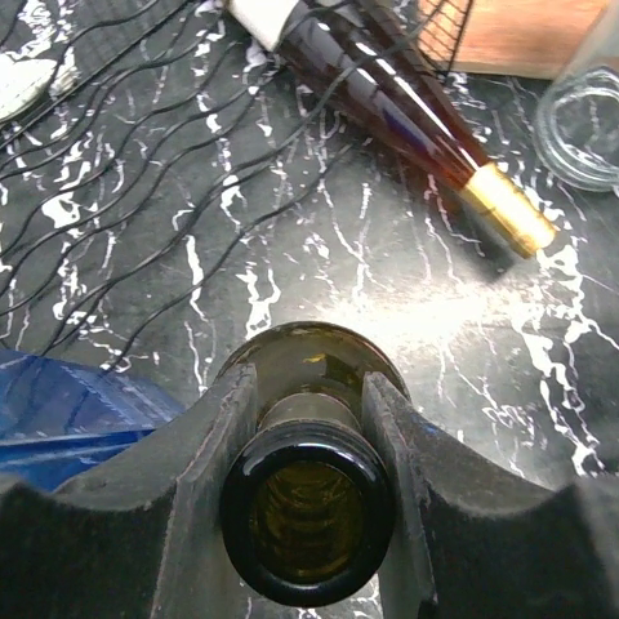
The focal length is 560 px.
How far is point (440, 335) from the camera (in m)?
0.39
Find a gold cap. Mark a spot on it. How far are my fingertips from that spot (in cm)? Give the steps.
Where the fingertips would meet: pixel (308, 381), depth ≈ 14.9 cm
Gold cap: pixel (499, 203), depth ≈ 35.3 cm
Ahead = object depth - fingertip depth = 35.3 - 14.9 = 20.4 cm
Right of the fingertips ≈ 11.8 cm
Down from the fingertips ≈ -8.8 cm
Straight-line distance = √(ahead² + right² + down²) = √(20.4² + 11.8² + (-8.8)²) = 25.2 cm
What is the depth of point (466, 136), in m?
0.36
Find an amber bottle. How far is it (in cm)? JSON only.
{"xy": [333, 38], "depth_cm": 35.6}
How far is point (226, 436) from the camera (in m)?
0.10
